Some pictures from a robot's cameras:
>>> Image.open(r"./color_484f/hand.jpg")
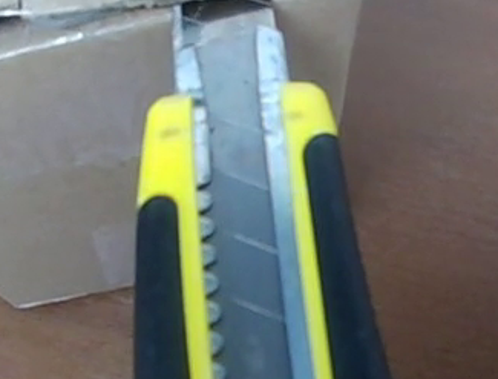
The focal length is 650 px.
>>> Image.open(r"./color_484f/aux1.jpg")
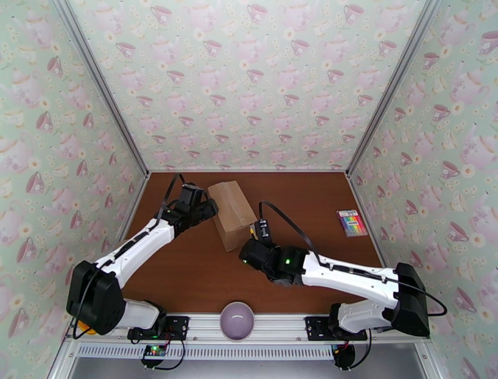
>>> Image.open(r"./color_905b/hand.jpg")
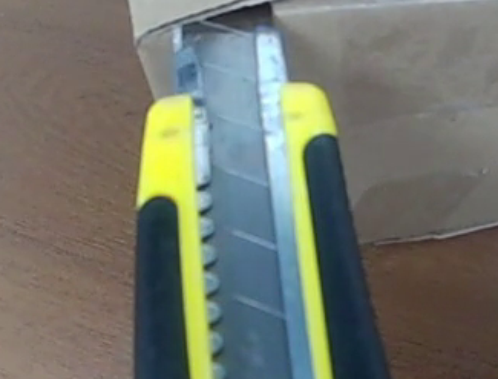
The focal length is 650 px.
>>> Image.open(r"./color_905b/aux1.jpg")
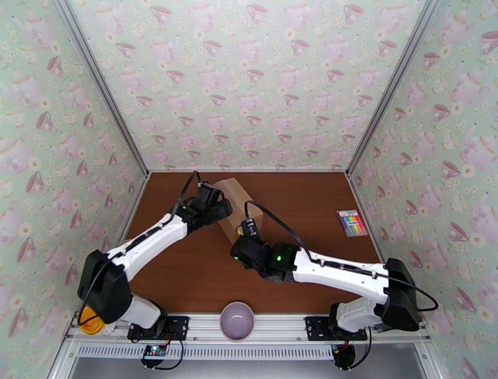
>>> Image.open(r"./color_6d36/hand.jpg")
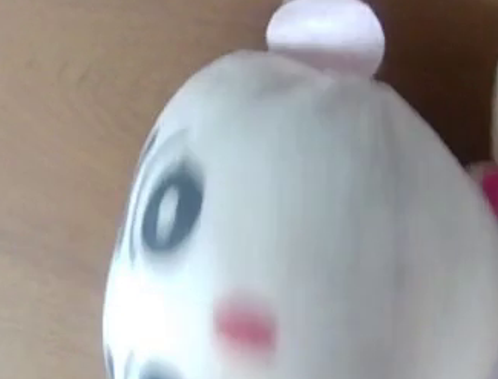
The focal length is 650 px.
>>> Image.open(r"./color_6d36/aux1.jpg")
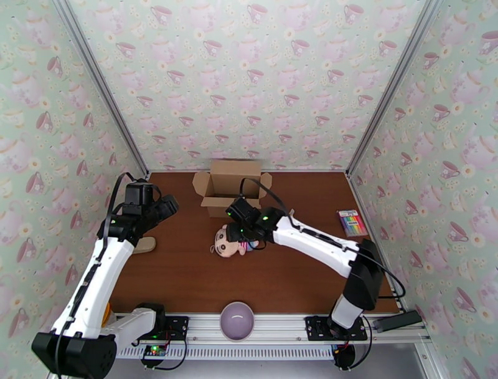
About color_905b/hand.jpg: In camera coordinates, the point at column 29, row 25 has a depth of 12.8 inches.
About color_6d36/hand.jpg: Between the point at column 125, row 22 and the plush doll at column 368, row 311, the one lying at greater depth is the point at column 125, row 22.
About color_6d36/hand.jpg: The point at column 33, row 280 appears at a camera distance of 10.0 inches.
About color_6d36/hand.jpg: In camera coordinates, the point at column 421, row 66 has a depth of 8.0 inches.
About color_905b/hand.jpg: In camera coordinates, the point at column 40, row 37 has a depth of 12.7 inches.
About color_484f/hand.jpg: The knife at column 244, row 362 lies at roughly 2.9 inches from the camera.
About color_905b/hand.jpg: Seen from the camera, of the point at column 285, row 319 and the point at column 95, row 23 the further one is the point at column 95, row 23.
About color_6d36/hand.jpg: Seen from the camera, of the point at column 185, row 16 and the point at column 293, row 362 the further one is the point at column 185, row 16.
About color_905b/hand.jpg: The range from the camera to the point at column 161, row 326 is 3.0 inches.
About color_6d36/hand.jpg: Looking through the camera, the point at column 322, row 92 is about 4.8 inches away.
